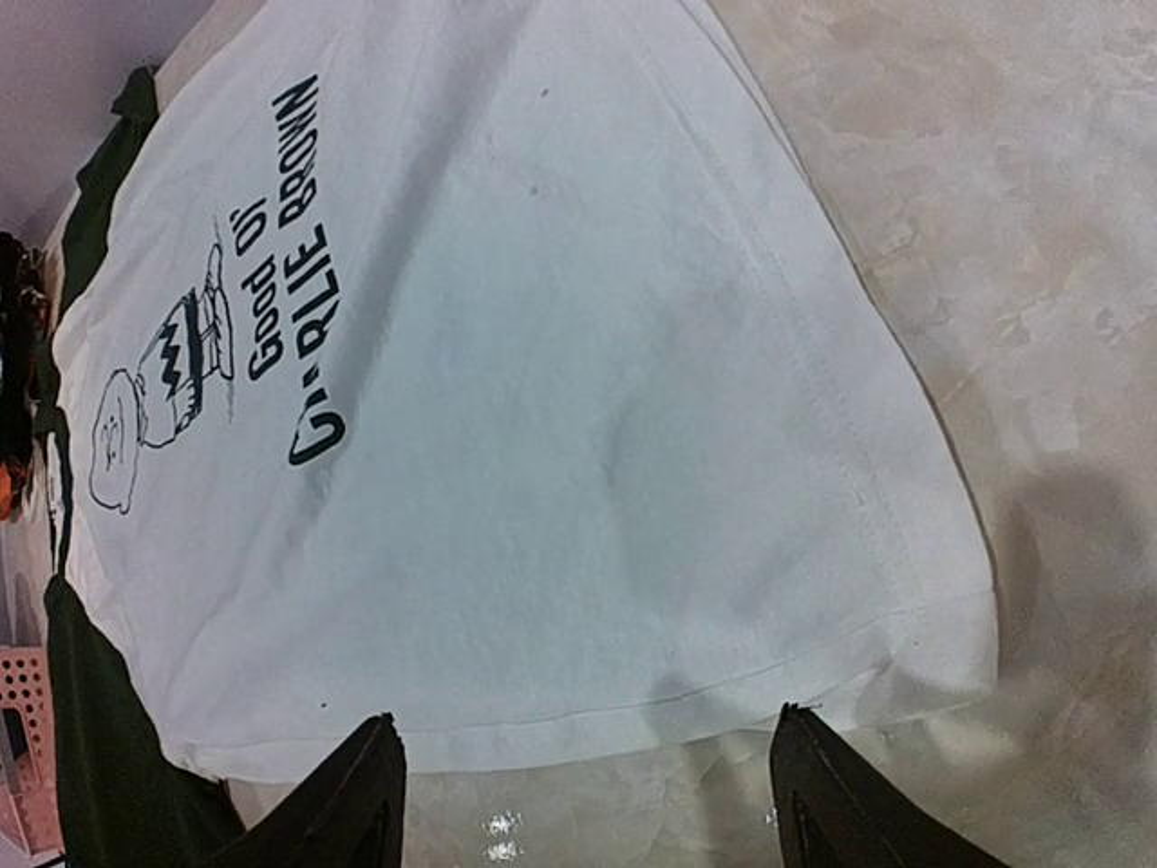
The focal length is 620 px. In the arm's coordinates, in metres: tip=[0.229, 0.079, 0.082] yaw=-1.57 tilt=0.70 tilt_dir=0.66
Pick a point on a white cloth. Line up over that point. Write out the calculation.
White cloth: at (519, 434)
Spot straight below the gripper: (708, 650)
Error right in the picture ≈ -0.058 m
Error up in the picture ≈ 0.062 m
Picture right, in the arm's axes = (cos(yaw), sin(yaw)) = (cos(-1.57), sin(-1.57)) = (0.001, -1.000)
Picture up, in the arm's axes = (-sin(yaw), cos(yaw)) = (1.000, 0.001)
Move = error right × picture right + error up × picture up = -0.058 × (0.001, -1.000) + 0.062 × (1.000, 0.001) = (0.062, 0.058) m
Goal = tip + move = (0.229, 0.079) + (0.062, 0.058) = (0.291, 0.137) m
Length of the move = √(0.062² + 0.058²) = 0.085 m
Lined up already (within 0.02 m)? 0.085 ≥ 0.02, so no
